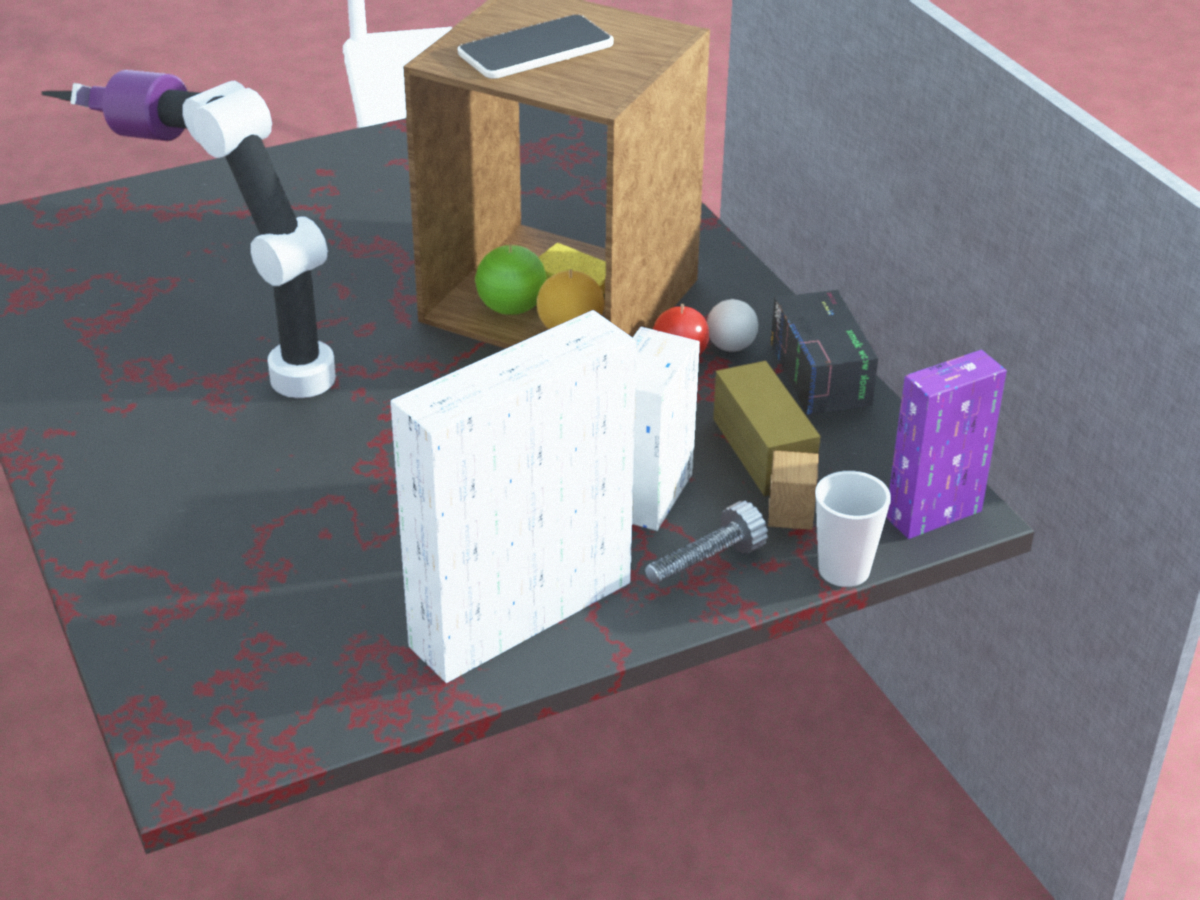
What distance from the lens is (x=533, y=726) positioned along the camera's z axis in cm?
270.6

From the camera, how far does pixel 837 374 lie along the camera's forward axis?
77.09 inches

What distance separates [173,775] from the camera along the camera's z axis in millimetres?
1581

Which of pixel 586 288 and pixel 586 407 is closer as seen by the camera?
pixel 586 407

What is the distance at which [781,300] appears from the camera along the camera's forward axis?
2039mm

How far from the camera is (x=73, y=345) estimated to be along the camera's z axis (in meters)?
2.07

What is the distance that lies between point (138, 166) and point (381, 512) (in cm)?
232.1

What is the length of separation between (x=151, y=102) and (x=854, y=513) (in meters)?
0.88

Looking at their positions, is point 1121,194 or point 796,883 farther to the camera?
point 796,883

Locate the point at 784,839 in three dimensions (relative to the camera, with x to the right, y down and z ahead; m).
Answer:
(0.250, 0.527, 2.547)

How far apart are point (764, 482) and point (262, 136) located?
2.008ft

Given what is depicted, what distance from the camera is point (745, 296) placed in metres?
2.16

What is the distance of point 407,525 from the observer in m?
1.60

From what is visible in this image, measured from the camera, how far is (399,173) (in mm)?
2369

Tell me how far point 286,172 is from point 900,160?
76.9cm

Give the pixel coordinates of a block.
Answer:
[793,490]

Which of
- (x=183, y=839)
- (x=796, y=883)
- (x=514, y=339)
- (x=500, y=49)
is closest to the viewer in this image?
(x=183, y=839)

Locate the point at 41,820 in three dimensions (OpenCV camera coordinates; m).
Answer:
(-0.760, 0.504, 2.560)
